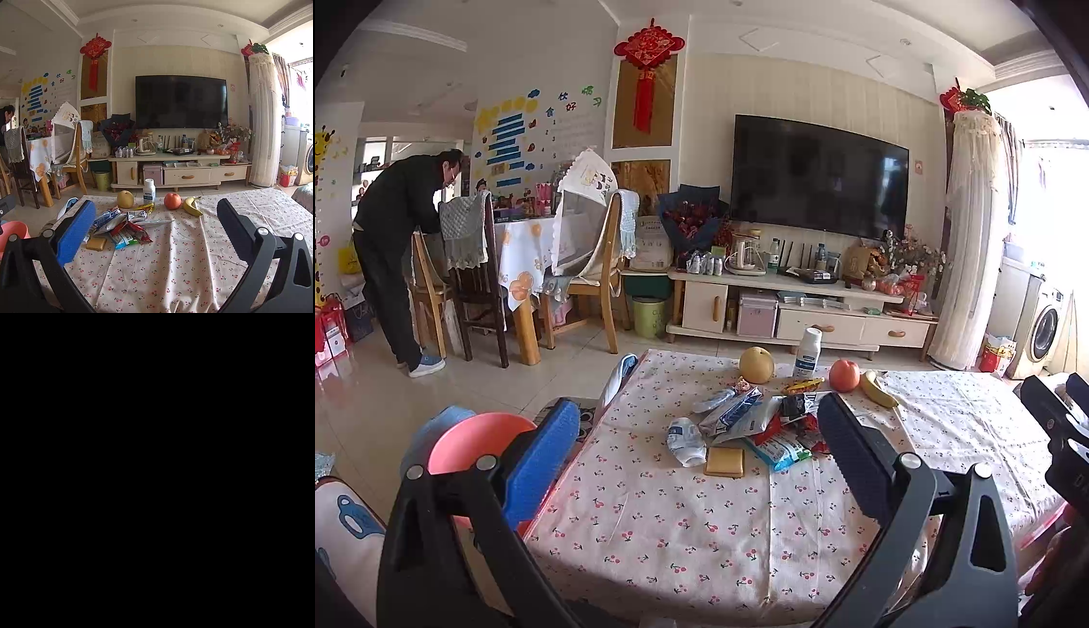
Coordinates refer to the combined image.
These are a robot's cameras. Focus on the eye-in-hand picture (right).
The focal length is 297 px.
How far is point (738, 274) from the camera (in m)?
1.667
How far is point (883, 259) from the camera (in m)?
1.668
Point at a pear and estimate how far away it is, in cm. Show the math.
Position in the image: (757, 364)
Edges: (738, 365), (775, 365)
Size in pixels = 775 - 738 = 37 px
Physical size ≈ 8.2 cm
Distance = focal length · physical size / size in pixels = 297 · 8.2 / 37 = 65.8 cm
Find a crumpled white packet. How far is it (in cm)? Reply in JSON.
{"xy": [685, 434], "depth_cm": 45.8}
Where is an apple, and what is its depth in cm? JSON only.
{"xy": [844, 374], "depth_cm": 60.5}
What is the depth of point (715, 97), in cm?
154.0
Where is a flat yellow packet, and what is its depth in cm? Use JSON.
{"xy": [724, 462], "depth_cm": 41.9}
